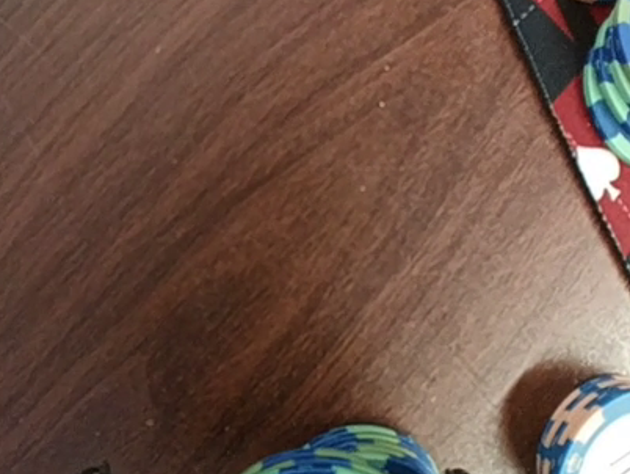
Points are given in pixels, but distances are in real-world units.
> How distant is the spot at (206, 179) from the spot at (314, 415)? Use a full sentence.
The vector from the spot at (314, 415) to the spot at (206, 179) has a length of 0.061 metres.
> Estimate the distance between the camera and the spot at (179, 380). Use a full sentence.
Looking through the camera, the spot at (179, 380) is about 0.118 metres away.
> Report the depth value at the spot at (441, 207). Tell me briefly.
The spot at (441, 207) is at a depth of 0.122 metres.
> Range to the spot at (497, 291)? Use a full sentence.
The spot at (497, 291) has a depth from the camera of 0.122 metres.
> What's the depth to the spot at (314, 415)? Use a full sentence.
The estimated depth of the spot at (314, 415) from the camera is 0.120 metres.
